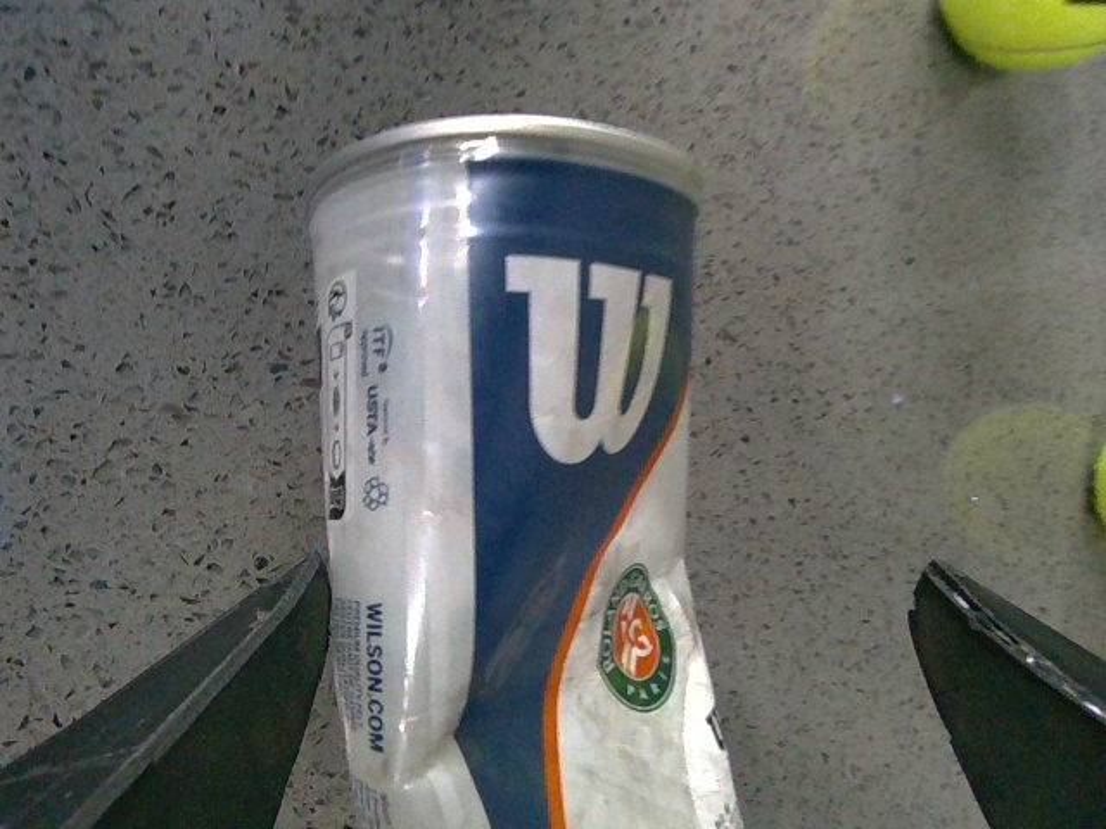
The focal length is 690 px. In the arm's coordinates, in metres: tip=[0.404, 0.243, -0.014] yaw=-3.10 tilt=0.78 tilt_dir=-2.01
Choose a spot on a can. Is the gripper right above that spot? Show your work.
Can: at (505, 254)
Going straight down, the gripper lands at: (607, 577)
Gap right in the picture ≈ -0.021 m
Gap up in the picture ≈ 0.041 m
Picture right, in the arm's axes = (cos(yaw), sin(yaw)) = (cos(-3.10), sin(-3.10)) = (-0.999, -0.042)
Picture up, in the arm's axes = (-sin(yaw), cos(yaw)) = (0.042, -0.999)
Move = gap right × picture right + gap up × picture up = -0.021 × (-0.999, -0.042) + 0.041 × (0.042, -0.999) = (0.023, -0.040) m
Target = tip + move = (0.404, 0.243) + (0.023, -0.040) = (0.427, 0.203) m
Length of the move = √(0.023² + (-0.040)²) = 0.046 m
Lined up (within 0.02 m)? 0.046 ≥ 0.02, so no
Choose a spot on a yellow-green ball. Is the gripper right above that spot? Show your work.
Yellow-green ball: at (1015, 35)
Going straight down, the gripper lands at: (607, 577)
Gap right in the picture ≈ 0.156 m
Gap up in the picture ≈ 0.157 m
Picture right, in the arm's axes = (cos(yaw), sin(yaw)) = (cos(-3.10), sin(-3.10)) = (-0.999, -0.042)
Picture up, in the arm's axes = (-sin(yaw), cos(yaw)) = (0.042, -0.999)
Move = gap right × picture right + gap up × picture up = 0.156 × (-0.999, -0.042) + 0.157 × (0.042, -0.999) = (-0.149, -0.163) m
Target = tip + move = (0.404, 0.243) + (-0.149, -0.163) = (0.255, 0.080) m
Length of the move = √((-0.149)² + (-0.163)²) = 0.221 m
Lined up (within 0.02 m)? 0.221 ≥ 0.02, so no
